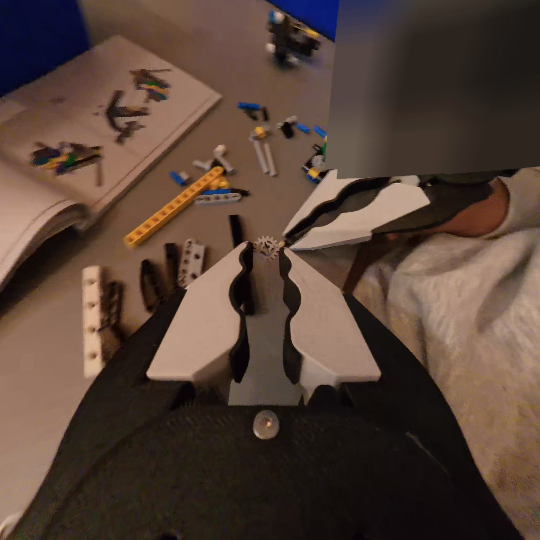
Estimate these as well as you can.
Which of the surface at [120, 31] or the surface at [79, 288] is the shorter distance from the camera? The surface at [79, 288].
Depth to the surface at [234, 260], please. 115 mm.
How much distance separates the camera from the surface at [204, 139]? 225 mm.
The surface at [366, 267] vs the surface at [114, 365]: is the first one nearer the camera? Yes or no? No.
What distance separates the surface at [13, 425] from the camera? 126 mm.
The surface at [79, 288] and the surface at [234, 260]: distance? 122 mm.
